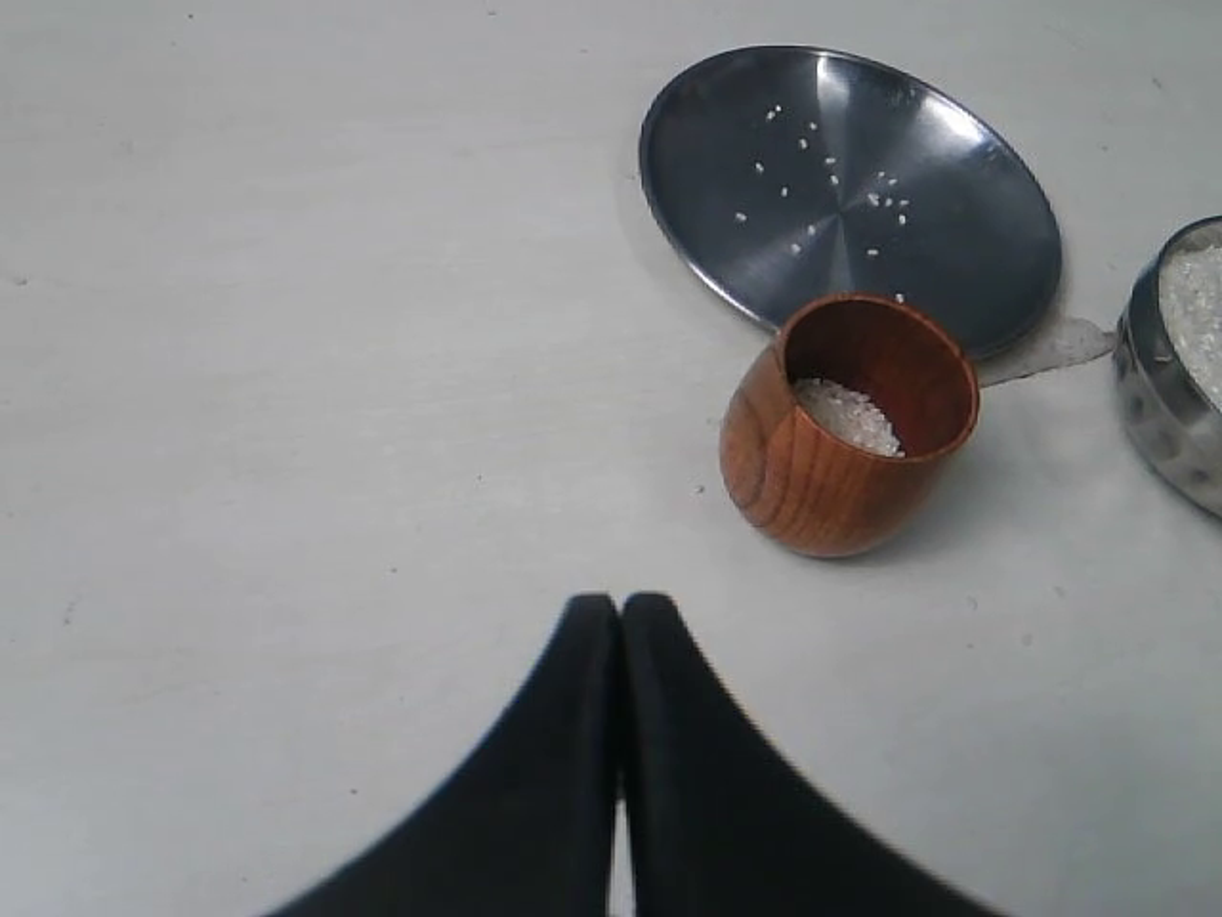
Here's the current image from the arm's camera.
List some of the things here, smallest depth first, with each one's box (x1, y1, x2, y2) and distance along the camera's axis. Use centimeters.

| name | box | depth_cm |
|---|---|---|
| brown wooden cup | [720, 294, 980, 558] | 30.1 |
| silver metal bowl | [1113, 216, 1222, 516] | 36.4 |
| dark metal plate | [640, 46, 1062, 357] | 46.2 |

